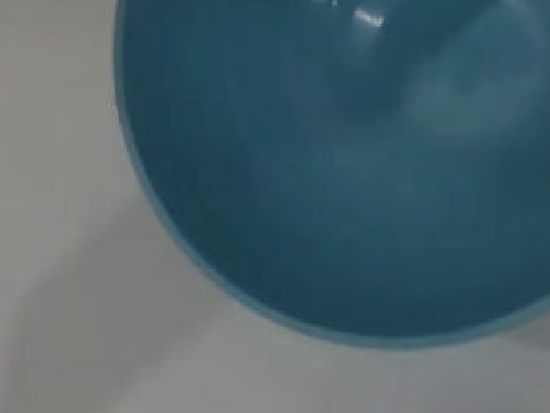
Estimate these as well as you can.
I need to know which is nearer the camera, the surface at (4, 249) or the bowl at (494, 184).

The bowl at (494, 184)

